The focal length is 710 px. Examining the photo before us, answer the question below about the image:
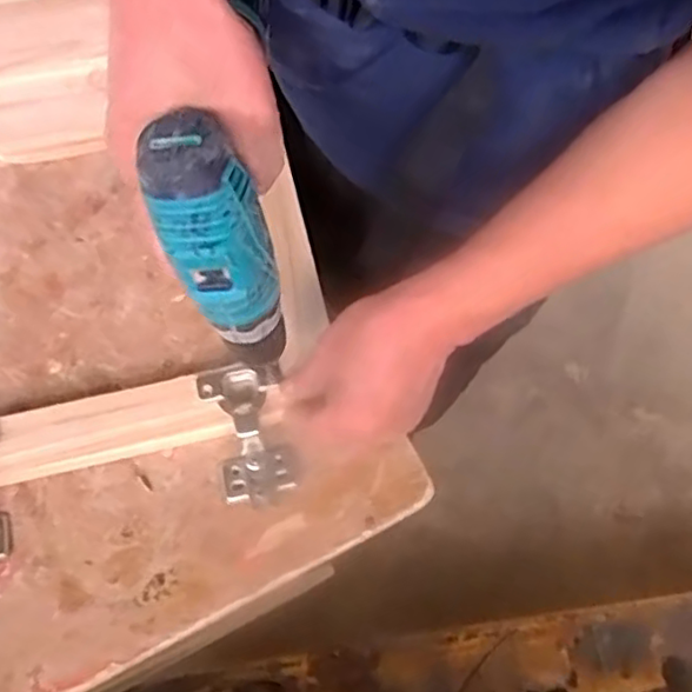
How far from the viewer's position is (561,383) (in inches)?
54.44

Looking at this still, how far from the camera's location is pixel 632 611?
1.101 metres

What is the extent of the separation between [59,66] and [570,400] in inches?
41.80

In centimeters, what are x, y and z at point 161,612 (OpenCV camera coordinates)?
(-12.4, 17.9, 47.0)

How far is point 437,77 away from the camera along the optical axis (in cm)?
40.0

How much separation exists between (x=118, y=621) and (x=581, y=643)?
2.752ft

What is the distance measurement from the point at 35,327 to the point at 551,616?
88.9 centimetres

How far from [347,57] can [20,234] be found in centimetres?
34.0

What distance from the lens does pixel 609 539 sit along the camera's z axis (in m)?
1.282

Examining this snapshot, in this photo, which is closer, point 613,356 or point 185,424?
point 185,424

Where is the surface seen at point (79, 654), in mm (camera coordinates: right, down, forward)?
(-176, 204, 460)

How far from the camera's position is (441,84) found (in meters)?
0.402

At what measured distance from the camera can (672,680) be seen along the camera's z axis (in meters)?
1.062

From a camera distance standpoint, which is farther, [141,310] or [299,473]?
[141,310]

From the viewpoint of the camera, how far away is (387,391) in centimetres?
43.5

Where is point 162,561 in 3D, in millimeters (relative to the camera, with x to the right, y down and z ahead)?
(-126, 150, 484)

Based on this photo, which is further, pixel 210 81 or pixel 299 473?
pixel 299 473

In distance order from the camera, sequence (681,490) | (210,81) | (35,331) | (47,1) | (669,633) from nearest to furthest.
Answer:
(210,81) → (35,331) → (47,1) → (669,633) → (681,490)

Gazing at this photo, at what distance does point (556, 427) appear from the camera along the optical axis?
1.360 meters

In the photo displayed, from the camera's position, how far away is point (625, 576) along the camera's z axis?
1244mm

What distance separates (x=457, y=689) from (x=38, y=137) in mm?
916

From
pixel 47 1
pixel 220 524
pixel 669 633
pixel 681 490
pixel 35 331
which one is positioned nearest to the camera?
pixel 220 524

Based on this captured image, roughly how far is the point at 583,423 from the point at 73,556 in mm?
1085
